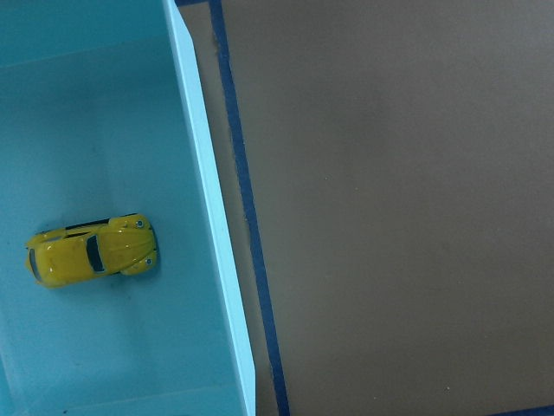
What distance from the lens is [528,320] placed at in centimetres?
35.2

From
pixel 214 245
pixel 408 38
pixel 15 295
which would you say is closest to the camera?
pixel 214 245

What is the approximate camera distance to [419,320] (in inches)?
13.94

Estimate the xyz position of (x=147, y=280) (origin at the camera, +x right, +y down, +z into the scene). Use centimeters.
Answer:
(-11.2, 6.3, 34.4)

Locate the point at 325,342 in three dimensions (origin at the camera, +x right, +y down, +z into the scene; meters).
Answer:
(0.043, 0.122, 0.358)

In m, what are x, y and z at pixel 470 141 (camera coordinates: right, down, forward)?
(0.161, -0.054, 0.335)

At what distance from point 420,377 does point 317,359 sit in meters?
0.09

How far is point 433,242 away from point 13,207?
361mm

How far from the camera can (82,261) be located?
312 mm

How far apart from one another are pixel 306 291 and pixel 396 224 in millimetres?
97

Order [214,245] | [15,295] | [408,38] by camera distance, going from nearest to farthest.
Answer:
[214,245] → [408,38] → [15,295]

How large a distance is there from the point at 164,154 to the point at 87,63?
0.311 feet

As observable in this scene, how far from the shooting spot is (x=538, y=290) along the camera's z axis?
1.146 ft

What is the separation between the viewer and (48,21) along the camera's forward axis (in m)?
0.27

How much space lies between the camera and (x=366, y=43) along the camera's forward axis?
327 mm

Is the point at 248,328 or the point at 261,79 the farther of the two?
the point at 248,328

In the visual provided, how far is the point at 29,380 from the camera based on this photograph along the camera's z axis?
35.9cm

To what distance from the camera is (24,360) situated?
0.36 meters

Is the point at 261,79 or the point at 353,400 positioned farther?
the point at 353,400

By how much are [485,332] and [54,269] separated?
36.5 cm

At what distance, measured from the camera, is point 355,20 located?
1.067ft

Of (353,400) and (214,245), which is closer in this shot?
(214,245)

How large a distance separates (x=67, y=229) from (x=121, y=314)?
0.09 metres
